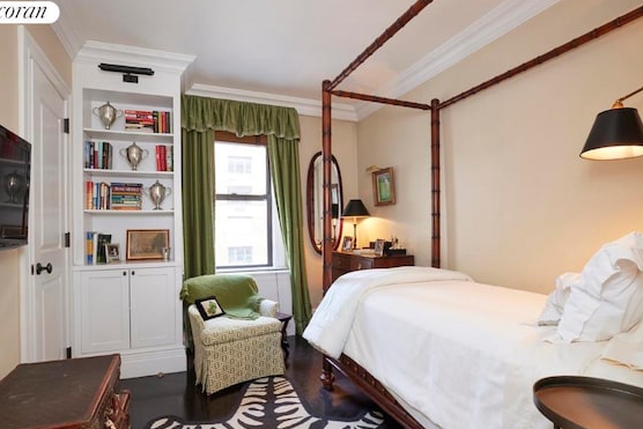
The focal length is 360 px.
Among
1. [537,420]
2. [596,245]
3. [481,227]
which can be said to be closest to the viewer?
[537,420]

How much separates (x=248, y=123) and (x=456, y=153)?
2101mm

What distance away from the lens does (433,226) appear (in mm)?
3194

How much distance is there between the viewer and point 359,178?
177 inches

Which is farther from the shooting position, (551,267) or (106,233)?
(106,233)

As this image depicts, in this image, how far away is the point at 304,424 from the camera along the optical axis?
2.10 meters

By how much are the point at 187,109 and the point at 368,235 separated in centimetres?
238

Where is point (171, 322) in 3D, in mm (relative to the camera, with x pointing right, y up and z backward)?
(-1297, -930, -2993)

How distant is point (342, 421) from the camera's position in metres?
2.15

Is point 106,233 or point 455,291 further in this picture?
point 106,233

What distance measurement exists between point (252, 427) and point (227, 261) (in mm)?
2063

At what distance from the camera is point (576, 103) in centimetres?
225

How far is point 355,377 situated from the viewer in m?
2.20

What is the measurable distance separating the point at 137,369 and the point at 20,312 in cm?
131

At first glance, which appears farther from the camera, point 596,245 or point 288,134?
point 288,134

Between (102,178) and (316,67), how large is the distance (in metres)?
2.20

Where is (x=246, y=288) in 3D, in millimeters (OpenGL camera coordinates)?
(-699, -691, -3272)

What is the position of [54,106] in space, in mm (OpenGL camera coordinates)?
(-1853, 745, -2414)

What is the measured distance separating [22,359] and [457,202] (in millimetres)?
3130

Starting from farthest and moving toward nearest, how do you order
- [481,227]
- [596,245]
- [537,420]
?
[481,227] → [596,245] → [537,420]

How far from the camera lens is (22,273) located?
5.90 ft

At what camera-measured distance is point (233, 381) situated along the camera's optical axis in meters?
2.59

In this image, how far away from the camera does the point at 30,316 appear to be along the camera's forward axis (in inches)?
73.4
